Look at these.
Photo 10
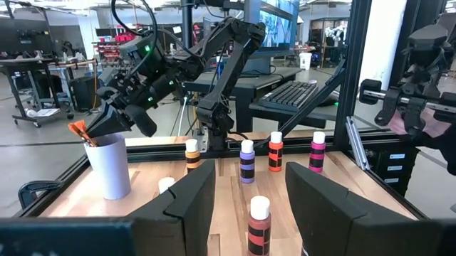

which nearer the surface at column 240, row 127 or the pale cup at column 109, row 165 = pale cup at column 109, row 165
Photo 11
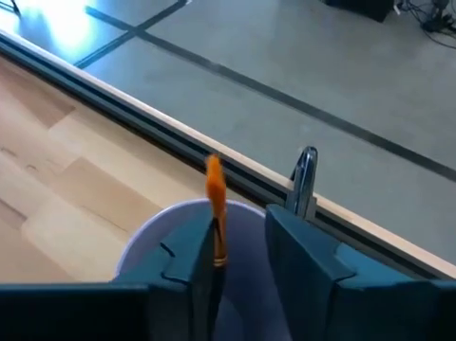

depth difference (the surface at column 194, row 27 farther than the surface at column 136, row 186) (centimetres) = 167.6
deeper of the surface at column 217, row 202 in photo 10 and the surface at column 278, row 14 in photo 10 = surface at column 278, row 14 in photo 10
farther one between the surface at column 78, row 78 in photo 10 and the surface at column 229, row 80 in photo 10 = surface at column 78, row 78 in photo 10
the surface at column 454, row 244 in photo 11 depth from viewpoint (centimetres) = 122.7
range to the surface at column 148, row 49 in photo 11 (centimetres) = 179.4
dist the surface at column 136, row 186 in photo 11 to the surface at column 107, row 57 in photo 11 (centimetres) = 168.5
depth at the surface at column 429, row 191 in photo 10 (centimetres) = 174.1
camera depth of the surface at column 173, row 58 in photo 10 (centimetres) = 48.9
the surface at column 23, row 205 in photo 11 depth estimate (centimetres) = 26.5
